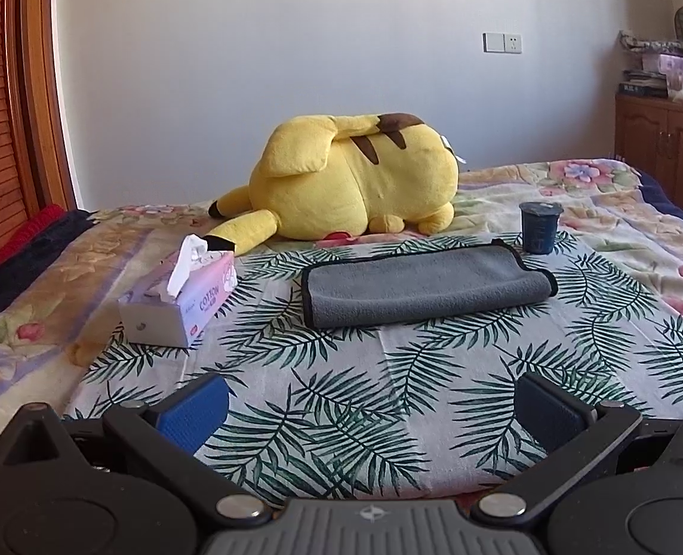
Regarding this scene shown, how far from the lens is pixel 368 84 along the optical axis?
1645 mm

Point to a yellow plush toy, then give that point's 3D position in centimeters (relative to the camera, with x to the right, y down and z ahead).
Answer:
(352, 185), at (1.8, -16.1, 76.5)

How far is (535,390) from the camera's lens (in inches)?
4.55

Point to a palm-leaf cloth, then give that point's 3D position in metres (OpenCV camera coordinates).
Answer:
(370, 397), at (0.024, 0.101, 0.366)

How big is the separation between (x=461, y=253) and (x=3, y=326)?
0.660 metres

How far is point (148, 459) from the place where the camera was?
0.073m

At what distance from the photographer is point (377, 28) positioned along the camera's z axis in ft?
5.082

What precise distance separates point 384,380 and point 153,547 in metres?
0.347

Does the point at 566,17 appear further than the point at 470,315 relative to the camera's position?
Yes

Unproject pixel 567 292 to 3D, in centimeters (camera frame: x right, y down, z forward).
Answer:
(27.7, 1.9, 49.7)

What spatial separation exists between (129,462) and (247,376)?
1.046 feet

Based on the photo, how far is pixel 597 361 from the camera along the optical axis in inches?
14.43

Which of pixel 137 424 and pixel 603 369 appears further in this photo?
pixel 603 369

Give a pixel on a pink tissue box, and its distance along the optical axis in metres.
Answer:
(179,301), 0.441 metres

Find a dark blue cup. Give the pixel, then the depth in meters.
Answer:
(538,227), 0.597 meters

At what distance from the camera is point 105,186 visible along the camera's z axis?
1.765 metres

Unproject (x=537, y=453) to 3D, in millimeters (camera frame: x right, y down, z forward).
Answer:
(137, 126, 277)

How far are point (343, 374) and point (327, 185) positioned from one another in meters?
0.426

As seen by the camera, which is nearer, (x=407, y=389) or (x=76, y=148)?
(x=407, y=389)

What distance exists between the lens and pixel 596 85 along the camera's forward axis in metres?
1.622

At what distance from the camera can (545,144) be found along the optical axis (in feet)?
5.736
